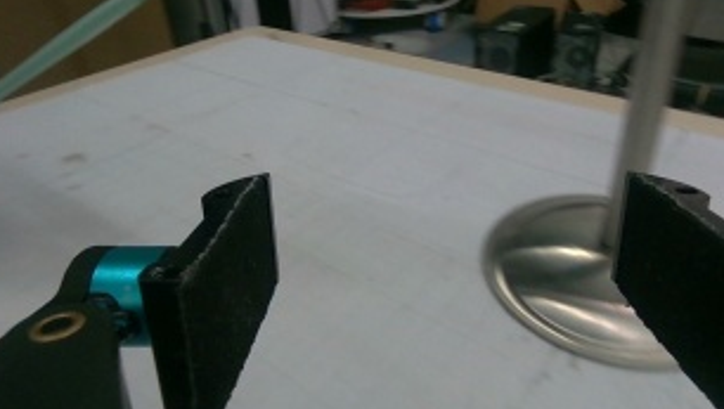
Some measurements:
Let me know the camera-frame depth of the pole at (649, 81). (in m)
0.228 metres or so.

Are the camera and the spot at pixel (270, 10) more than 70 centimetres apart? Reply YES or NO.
YES

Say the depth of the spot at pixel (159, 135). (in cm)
Maybe 49.2 centimetres.

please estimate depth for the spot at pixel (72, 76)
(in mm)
Close to 1822 millimetres.

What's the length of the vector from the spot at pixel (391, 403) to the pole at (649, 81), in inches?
It's about 7.5 inches.

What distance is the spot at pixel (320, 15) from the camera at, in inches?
Its depth is about 103.1 inches.

